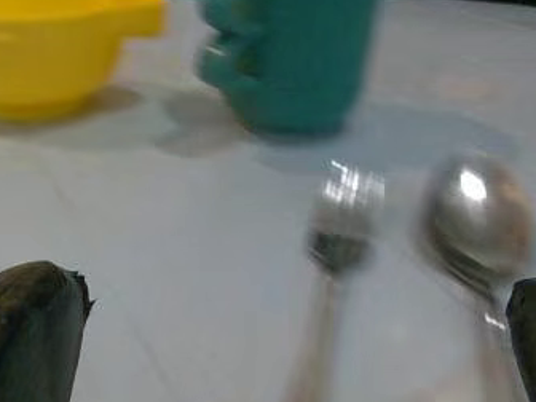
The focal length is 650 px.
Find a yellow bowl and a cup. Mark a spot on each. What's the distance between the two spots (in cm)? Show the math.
Yellow bowl: pixel (24, 45), depth ≈ 29.7 cm
Cup: pixel (289, 5), depth ≈ 28.4 cm
Gap in the image plane ≈ 12.1 cm
Depth gap = 29.7 − 28.4 = 1.3 cm
Total distance = √(gap in the image plane² + depth gap²) = √(12.1² + 1.3²) = 12.2 cm
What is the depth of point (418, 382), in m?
0.181
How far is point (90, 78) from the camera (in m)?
0.332
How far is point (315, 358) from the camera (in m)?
0.187
